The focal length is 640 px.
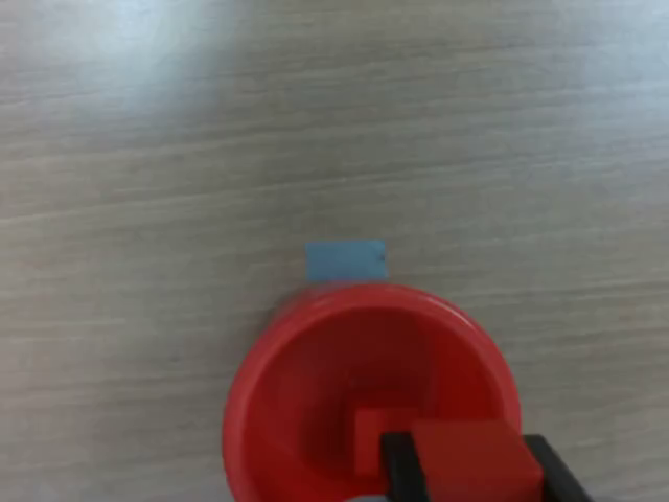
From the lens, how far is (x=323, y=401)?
27.1 centimetres

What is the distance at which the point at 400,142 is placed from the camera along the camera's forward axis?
0.882 ft

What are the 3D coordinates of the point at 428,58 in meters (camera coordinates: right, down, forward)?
(0.039, -0.081, 0.267)

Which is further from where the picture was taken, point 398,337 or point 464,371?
point 398,337

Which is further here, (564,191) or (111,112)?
(564,191)

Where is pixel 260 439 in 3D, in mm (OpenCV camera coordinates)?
(-27, 68, 234)

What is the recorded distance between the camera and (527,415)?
0.288 metres

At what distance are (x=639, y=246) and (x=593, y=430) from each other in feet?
0.280

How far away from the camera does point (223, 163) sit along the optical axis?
261 millimetres

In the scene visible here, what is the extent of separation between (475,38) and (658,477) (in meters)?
0.216

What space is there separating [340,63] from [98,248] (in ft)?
0.405

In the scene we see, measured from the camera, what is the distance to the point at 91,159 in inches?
10.05

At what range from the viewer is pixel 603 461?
294 millimetres

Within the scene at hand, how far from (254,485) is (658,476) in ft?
0.659

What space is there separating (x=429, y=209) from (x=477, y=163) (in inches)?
1.12

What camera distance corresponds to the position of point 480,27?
268 millimetres

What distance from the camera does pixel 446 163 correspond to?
0.892 feet

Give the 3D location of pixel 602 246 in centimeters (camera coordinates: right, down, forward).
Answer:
(11.9, -0.3, 28.4)

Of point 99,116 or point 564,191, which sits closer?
point 99,116

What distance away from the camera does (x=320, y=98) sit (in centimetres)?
26.3
